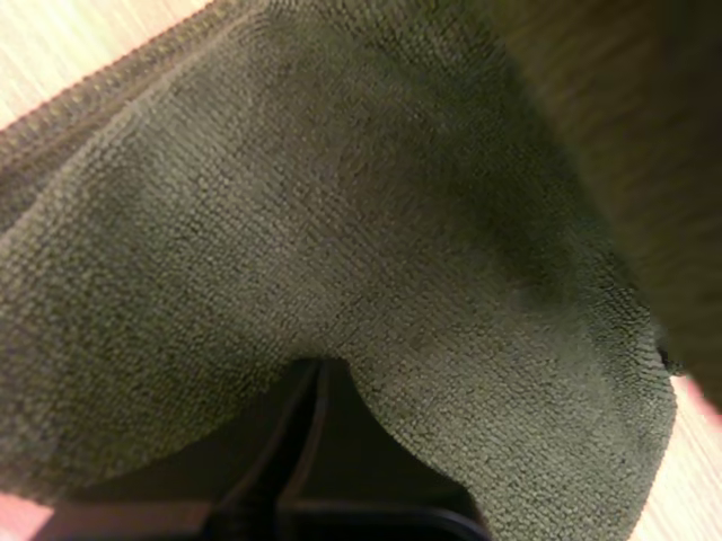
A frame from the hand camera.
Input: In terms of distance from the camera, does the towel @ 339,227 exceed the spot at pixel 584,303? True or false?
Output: false
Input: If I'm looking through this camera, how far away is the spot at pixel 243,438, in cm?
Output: 8.4 cm
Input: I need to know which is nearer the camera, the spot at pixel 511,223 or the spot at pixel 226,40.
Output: the spot at pixel 226,40
